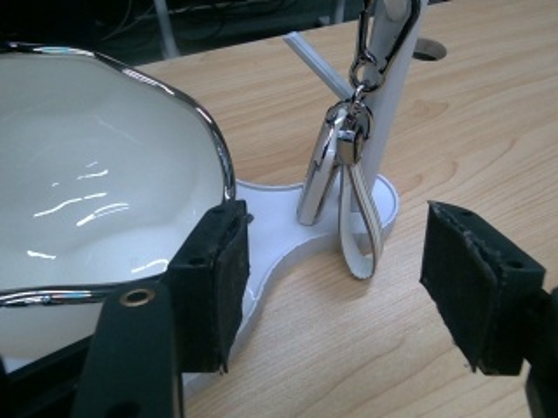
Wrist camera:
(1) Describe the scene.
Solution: A white bowl-like dish with a shiny metallic rim sits on a light wood-grain table, next to a white stand with a silver keychain and a pale strap hanging from it. Two black gripper jaws reach in from the bottom of the view. The background behind the table is dark.
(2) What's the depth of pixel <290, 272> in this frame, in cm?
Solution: The scene depth at pixel <290, 272> is 22.6 cm.
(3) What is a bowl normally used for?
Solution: Holding food or small items
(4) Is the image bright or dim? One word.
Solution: Bright
